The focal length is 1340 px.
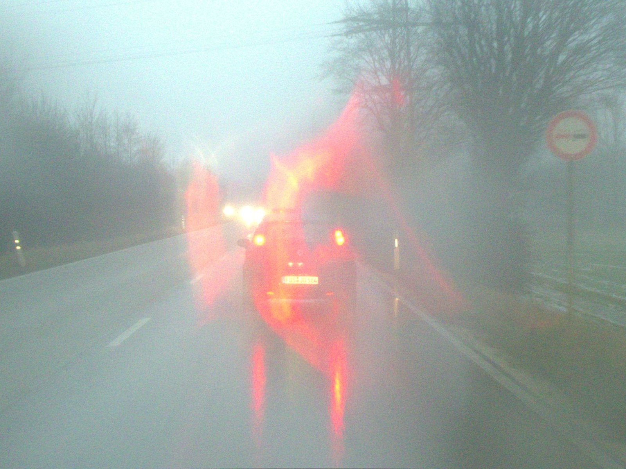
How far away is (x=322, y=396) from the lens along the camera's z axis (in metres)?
18.3

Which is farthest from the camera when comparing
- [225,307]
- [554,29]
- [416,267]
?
[416,267]

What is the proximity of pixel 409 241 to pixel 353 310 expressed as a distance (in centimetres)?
1448

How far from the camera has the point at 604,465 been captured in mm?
8376

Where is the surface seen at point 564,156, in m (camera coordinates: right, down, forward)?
(2.89, -0.89, 15.41)

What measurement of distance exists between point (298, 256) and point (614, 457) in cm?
980

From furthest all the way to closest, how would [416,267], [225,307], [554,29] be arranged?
1. [416,267]
2. [225,307]
3. [554,29]

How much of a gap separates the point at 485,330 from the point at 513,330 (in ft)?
3.70

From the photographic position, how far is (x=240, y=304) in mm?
18387

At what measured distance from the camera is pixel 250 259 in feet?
60.0

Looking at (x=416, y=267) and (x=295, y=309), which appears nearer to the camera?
(x=295, y=309)

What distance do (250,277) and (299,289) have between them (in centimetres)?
68

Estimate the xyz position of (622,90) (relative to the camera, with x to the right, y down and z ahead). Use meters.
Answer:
(3.53, -1.64, 15.31)

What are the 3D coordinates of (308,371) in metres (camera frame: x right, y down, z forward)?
(-0.06, 1.86, 18.32)

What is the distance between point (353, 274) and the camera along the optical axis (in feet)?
60.1

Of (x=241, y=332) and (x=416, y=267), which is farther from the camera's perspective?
(x=416, y=267)

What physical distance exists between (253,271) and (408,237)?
586 inches

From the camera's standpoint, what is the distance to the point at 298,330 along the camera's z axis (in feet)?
59.8

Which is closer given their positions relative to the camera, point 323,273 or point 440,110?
point 440,110

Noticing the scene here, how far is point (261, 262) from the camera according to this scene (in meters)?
18.4

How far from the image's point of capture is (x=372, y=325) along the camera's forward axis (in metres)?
18.1

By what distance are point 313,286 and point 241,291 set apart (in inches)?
39.2

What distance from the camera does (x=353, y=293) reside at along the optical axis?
1837cm
